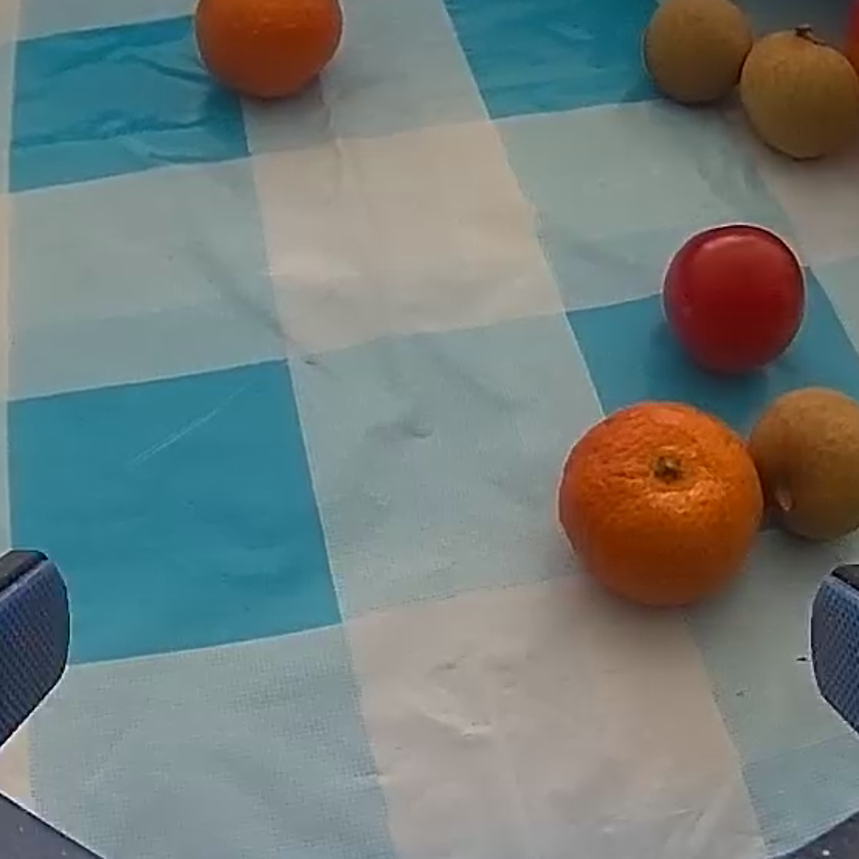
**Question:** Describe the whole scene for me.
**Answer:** Several round fruits are spread over a wrinkled checked cloth in blue and pale tones. There are orange citrus fruits, a shiny red tomato-like fruit and some brownish round fruits, mostly toward the right. The tips of a gripper show at the left and right edges.

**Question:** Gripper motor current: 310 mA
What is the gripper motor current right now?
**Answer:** 310 mA

**Question:** the depth at the small red tomato at pixel (x=735, y=298) in centimetres? Don't use digits.
**Answer:** twenty-one centimetres

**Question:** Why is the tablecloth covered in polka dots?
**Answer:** The tablecloth has a checked pattern, not polka dots.

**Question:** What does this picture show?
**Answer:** It shows orange, red and brownish round fruits on a checked cloth, seen from between the jaws of a gripper.

**Question:** Edge to edge, how wide is the small red tomato at pixel (x=735, y=298) in centimetres? Don't use digits.
**Answer:** three centimetres

